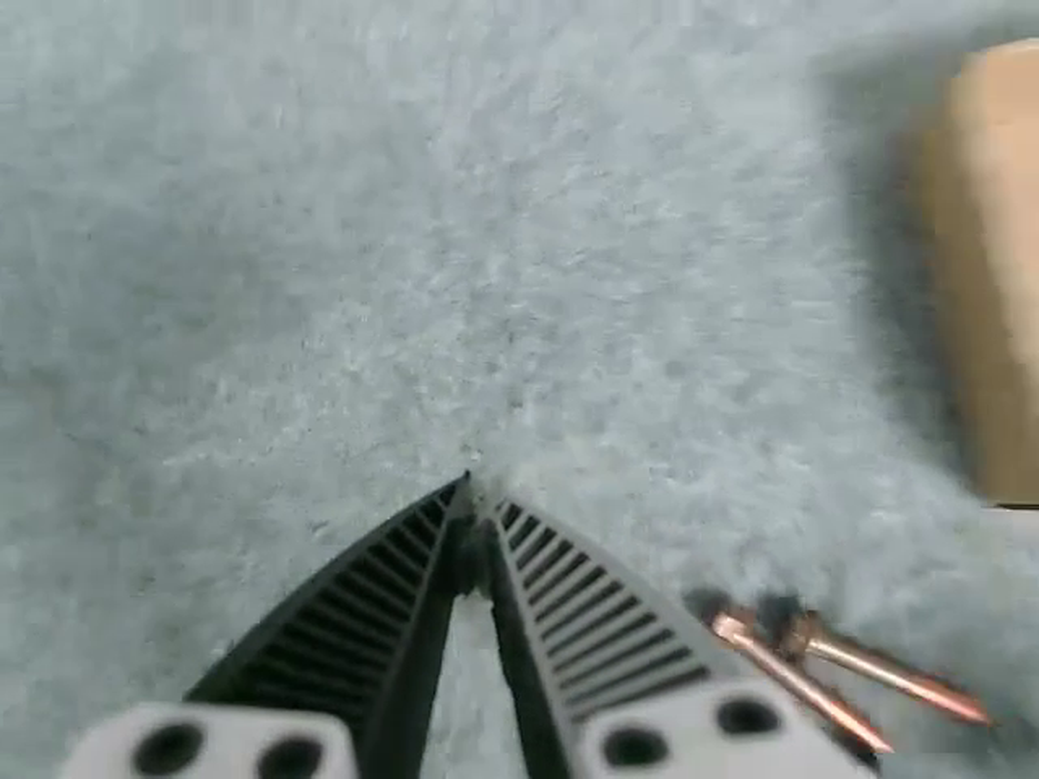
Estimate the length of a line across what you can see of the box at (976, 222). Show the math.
Actual size ≈ 15.1 cm
Opposite edges: (976, 52), (976, 486)
Apparent size = 486 - 52 = 434 px
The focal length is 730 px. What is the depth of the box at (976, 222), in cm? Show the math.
Depth = focal length × actual size / apparent size = 730 × 15.1 / 434 = 25.4 cm
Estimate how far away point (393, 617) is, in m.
0.099
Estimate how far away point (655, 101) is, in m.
0.307
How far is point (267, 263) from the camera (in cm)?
32.4
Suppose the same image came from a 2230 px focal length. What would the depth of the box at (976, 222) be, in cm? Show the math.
Depth = focal length × actual size / apparent size = 2230 × 15.1 / 434 = 77.6 cm
